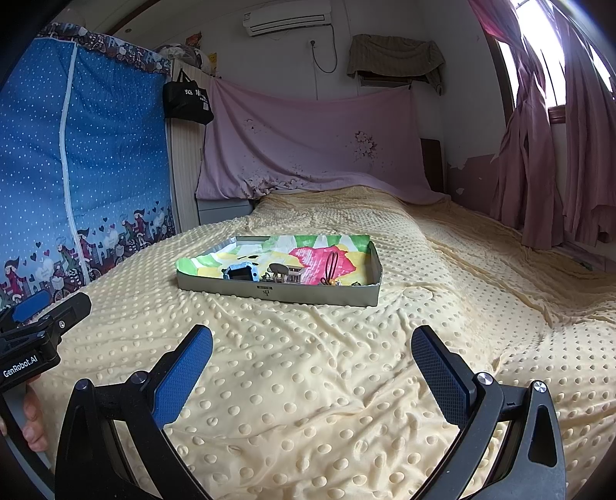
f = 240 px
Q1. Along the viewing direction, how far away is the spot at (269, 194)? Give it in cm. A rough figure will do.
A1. 149 cm.

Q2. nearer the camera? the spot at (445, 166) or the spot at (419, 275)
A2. The spot at (419, 275).

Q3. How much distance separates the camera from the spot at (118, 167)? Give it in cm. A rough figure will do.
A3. 78 cm.

